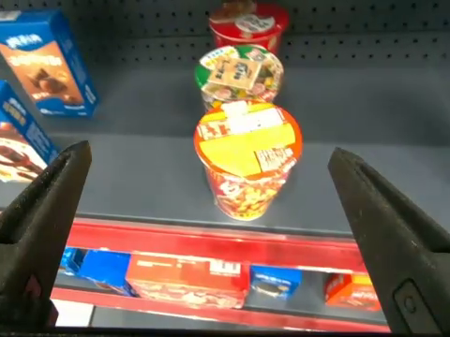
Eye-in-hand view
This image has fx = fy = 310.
### From this photo, how wide is the cup noodle at x=247, y=136, in millimeters?
I'd put it at 89 millimetres.

### What's the depth of the cup noodle at x=247, y=136 in this frame, in millimeters?
Close to 273 millimetres.

